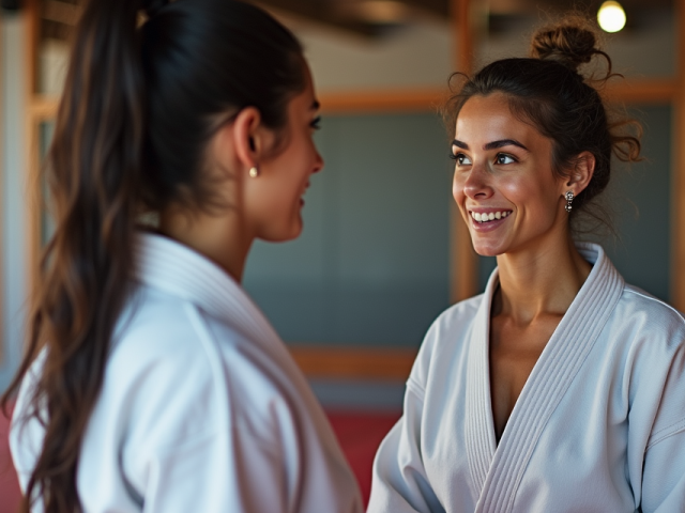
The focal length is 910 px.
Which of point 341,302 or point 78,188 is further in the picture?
point 341,302

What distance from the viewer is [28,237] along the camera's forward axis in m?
6.32

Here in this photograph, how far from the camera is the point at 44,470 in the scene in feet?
3.46

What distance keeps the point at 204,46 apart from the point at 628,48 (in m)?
4.51

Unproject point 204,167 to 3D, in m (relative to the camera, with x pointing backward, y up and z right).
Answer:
(-1.10, 0.11, -0.16)

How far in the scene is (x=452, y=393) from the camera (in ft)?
6.07

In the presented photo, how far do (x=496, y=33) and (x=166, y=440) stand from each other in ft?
15.8

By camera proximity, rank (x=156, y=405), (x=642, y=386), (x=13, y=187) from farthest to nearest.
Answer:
(x=13, y=187), (x=642, y=386), (x=156, y=405)

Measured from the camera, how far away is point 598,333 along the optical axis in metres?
1.70

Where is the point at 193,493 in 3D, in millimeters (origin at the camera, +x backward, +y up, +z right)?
(-977, -252, -159)

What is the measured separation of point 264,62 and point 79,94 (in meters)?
0.22

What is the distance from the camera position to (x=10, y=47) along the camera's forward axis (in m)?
6.37

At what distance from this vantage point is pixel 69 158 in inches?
41.7

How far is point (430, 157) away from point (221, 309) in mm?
4465

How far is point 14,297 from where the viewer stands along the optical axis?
21.0 feet

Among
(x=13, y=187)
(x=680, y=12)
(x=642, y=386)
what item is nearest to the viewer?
(x=642, y=386)

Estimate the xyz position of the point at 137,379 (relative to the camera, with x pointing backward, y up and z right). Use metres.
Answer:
(-1.00, -0.13, -0.22)

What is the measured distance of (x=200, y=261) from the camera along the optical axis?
1078 mm

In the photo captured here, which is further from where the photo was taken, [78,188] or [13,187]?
[13,187]

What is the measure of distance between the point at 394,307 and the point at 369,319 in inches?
6.9

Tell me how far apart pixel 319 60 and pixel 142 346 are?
490cm

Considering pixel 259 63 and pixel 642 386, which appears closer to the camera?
pixel 259 63

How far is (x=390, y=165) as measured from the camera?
18.1 ft
